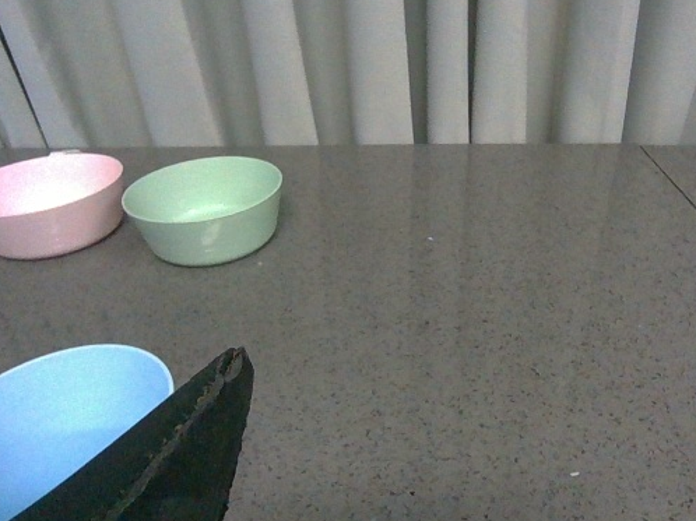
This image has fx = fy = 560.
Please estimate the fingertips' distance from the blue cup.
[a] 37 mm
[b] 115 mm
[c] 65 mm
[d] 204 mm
[d] 204 mm
